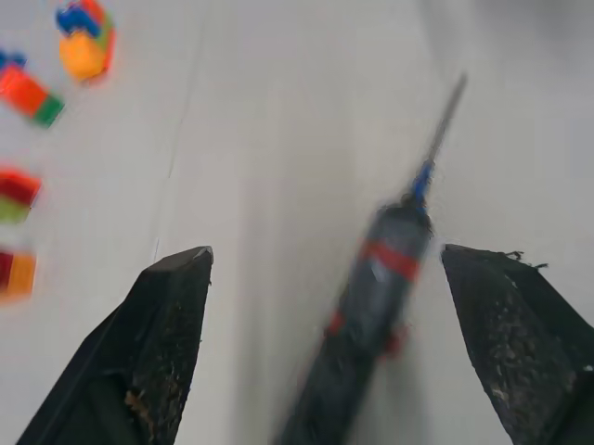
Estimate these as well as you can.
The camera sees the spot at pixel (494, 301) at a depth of 8 cm.
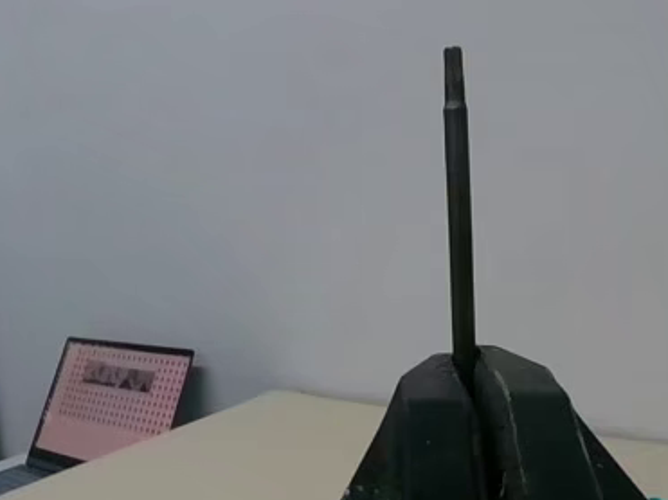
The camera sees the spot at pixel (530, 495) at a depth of 6 cm.
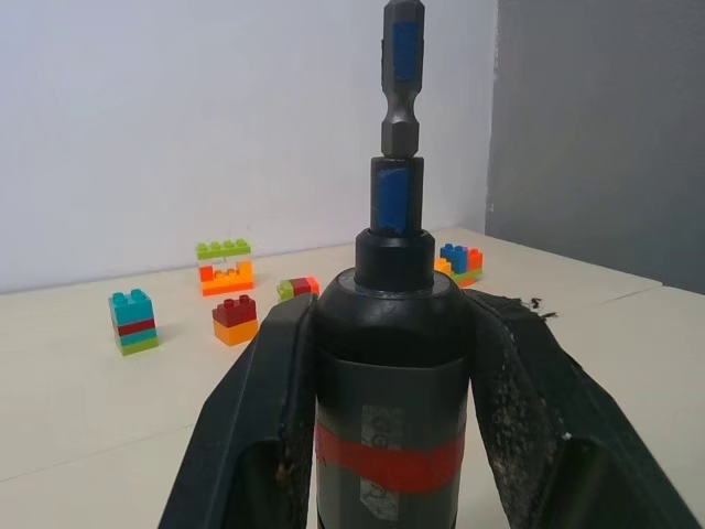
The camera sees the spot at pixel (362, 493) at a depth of 9 cm.
